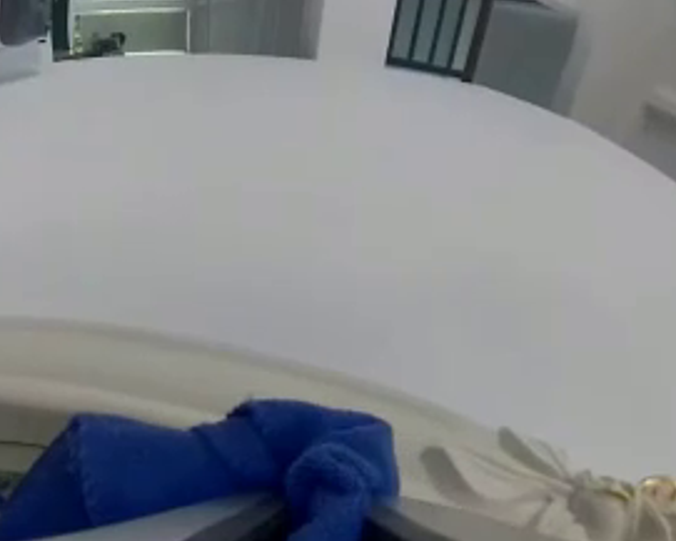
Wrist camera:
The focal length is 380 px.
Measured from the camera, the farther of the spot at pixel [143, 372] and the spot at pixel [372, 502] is the spot at pixel [143, 372].
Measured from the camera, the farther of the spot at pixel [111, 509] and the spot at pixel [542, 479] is the spot at pixel [542, 479].
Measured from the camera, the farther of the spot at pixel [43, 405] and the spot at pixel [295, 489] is the spot at pixel [43, 405].
